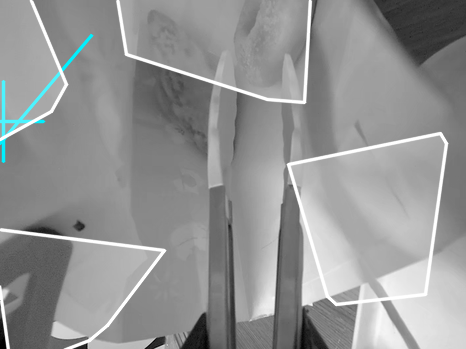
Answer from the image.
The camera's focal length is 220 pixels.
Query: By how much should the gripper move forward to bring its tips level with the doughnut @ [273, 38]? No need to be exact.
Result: 4 inches.
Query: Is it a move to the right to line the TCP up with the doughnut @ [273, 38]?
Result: Yes.
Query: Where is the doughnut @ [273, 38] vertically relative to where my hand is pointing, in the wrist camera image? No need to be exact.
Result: 4 inches up.
